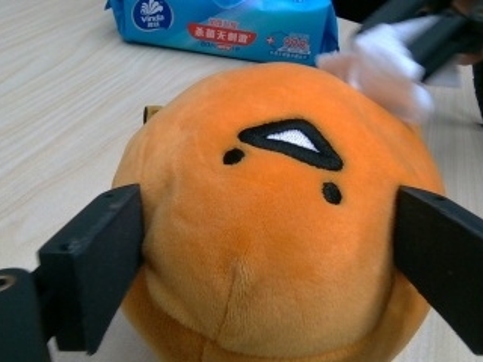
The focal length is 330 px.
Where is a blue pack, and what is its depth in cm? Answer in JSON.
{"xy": [258, 30], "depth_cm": 29.0}
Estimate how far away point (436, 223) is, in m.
0.075
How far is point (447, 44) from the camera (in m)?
0.130
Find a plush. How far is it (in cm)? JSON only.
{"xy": [270, 162], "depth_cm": 8.4}
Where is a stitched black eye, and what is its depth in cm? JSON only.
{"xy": [234, 154], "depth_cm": 8.7}
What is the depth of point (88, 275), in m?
0.062
